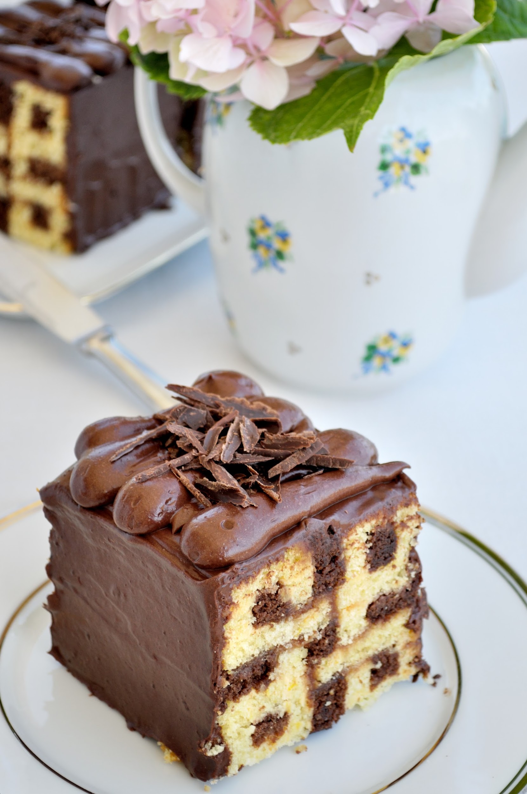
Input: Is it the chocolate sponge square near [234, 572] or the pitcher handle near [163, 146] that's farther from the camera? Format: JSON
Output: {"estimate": "pitcher handle"}
